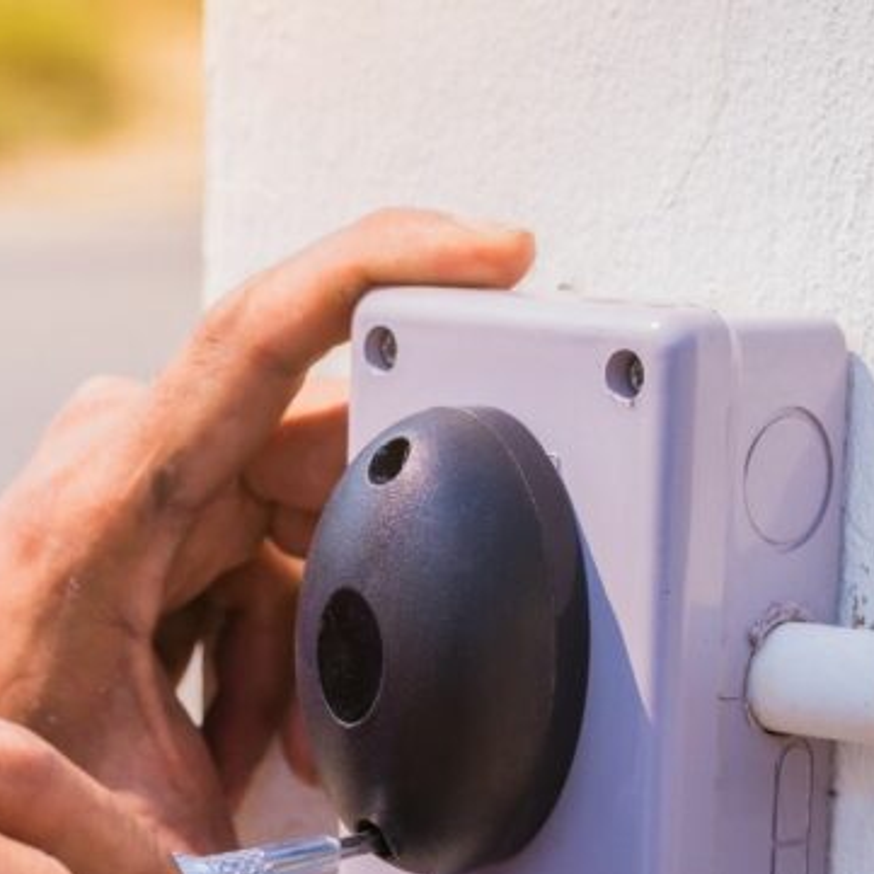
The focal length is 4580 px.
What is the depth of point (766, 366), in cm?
70.9
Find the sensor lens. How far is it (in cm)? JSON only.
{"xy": [349, 657], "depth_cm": 72.2}
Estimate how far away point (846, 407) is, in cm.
72.7
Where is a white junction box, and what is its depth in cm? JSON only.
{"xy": [667, 674], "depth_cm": 70.2}
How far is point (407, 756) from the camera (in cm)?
71.3
